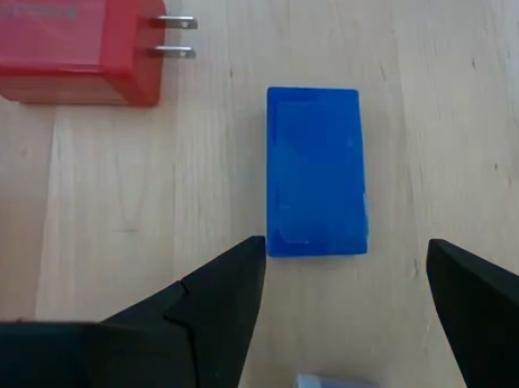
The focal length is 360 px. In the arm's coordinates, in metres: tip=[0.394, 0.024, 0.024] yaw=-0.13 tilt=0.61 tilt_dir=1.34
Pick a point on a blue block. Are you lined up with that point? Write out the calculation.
Blue block: pixel (316, 171)
Spot straight below the gripper: (338, 256)
Error right in the picture ≈ -0.008 m
Error up in the picture ≈ 0.029 m
Picture right, in the arm's axes = (cos(yaw), sin(yaw)) = (cos(-0.13), sin(-0.13)) = (0.992, -0.130)
Picture up, in the arm's axes = (-sin(yaw), cos(yaw)) = (0.130, 0.992)
Move = error right · picture right + error up · picture up = -0.008 · (0.992, -0.130) + 0.029 · (0.130, 0.992) = (-0.004, 0.030) m
Goal = tip + move = (0.394, 0.024) + (-0.004, 0.030) = (0.390, 0.054) m
Length of the move = √((-0.004)² + 0.030²) = 0.030 m
Lined up (within 0.02 m)? 0.030 ≥ 0.02, so no
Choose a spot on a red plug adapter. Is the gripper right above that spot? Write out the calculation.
Red plug adapter: pixel (62, 40)
Spot straight below the gripper: (338, 256)
Error right in the picture ≈ -0.094 m
Error up in the picture ≈ 0.070 m
Picture right, in the arm's axes = (cos(yaw), sin(yaw)) = (cos(-0.13), sin(-0.13)) = (0.992, -0.130)
Picture up, in the arm's axes = (-sin(yaw), cos(yaw)) = (0.130, 0.992)
Move = error right · picture right + error up · picture up = -0.094 · (0.992, -0.130) + 0.070 · (0.130, 0.992) = (-0.084, 0.082) m
Goal = tip + move = (0.394, 0.024) + (-0.084, 0.082) = (0.310, 0.106) m
Length of the move = √((-0.084)² + 0.082²) = 0.117 m
Lined up (within 0.02 m)? 0.117 ≥ 0.02, so no
